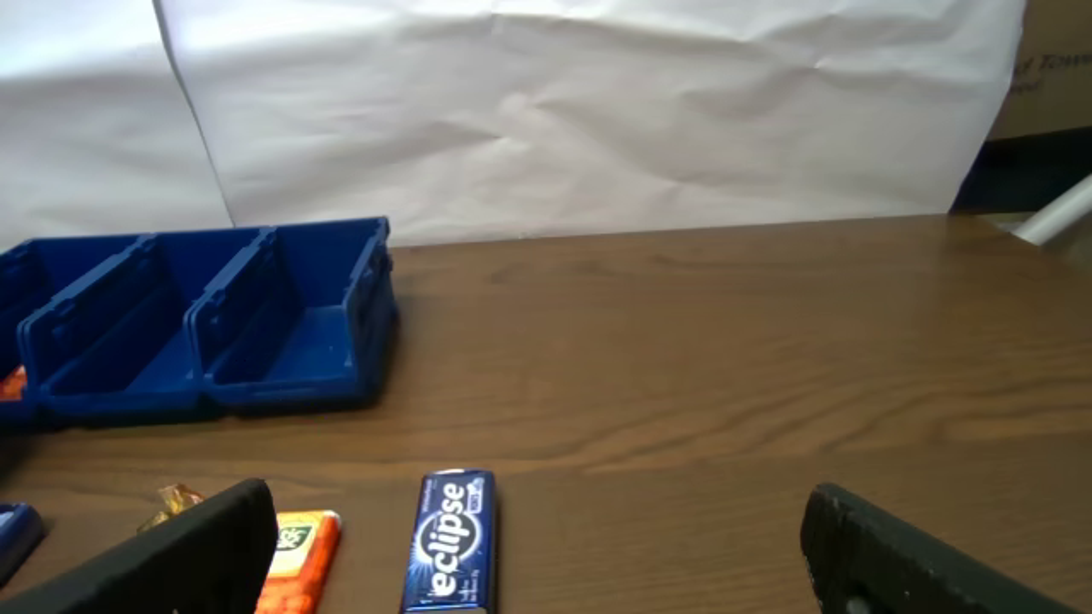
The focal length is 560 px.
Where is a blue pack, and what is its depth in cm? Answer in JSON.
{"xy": [447, 544], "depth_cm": 25.8}
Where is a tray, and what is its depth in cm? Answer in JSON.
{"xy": [203, 324], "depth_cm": 35.3}
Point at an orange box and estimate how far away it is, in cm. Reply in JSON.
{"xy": [301, 546], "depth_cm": 26.9}
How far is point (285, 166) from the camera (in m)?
0.568
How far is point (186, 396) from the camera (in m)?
0.360
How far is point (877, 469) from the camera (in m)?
0.317
